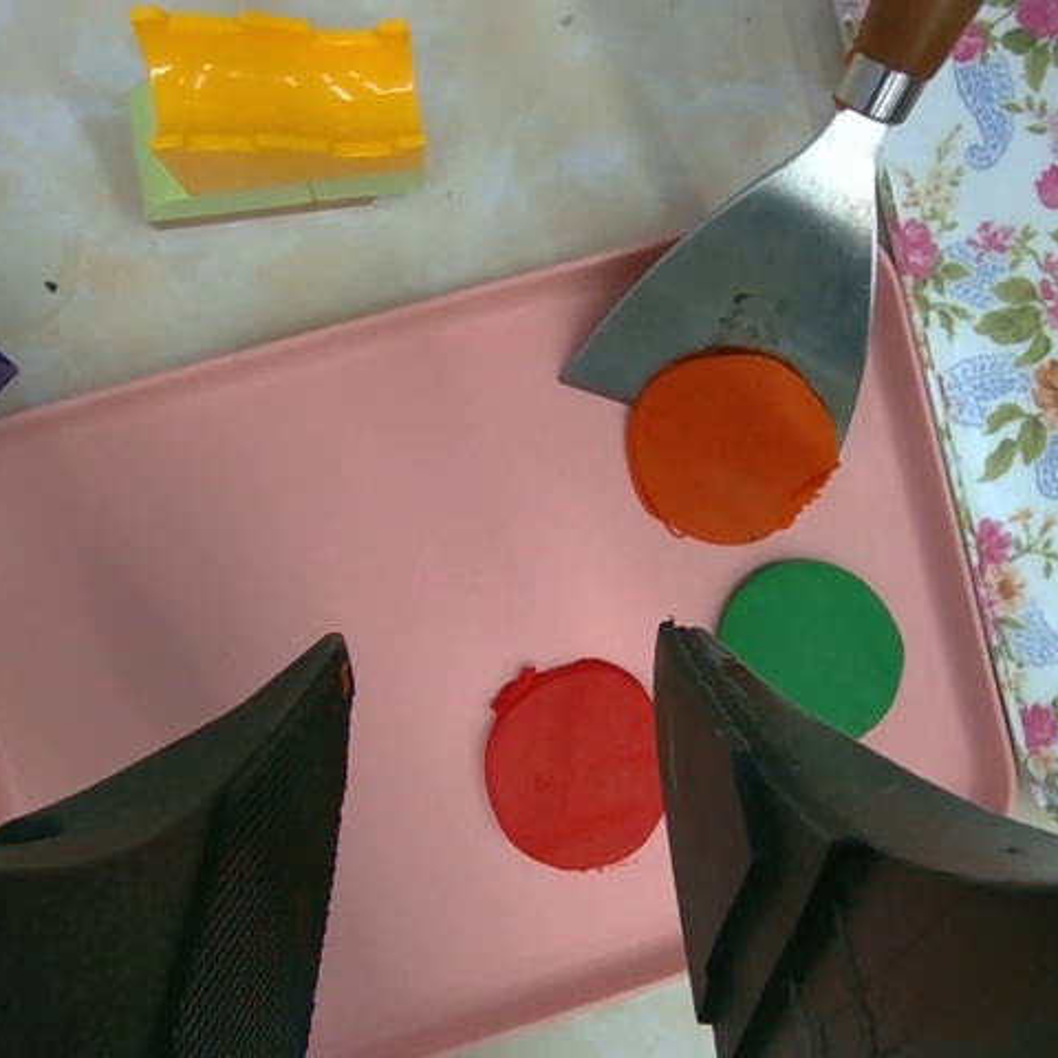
If you cropped inward from the right edge of this photo, which would be cut off first, the ragged orange-red dough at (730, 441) or the brown wooden handle?
the brown wooden handle
To grab the ragged orange-red dough from the side while staying clear of the brown wooden handle, approach from its left or right side, camera's view?
left
If you stood in front of the camera, facing it, which way, right or left, would you turn your head to look straight at the pink tray at (360, 483)?
right
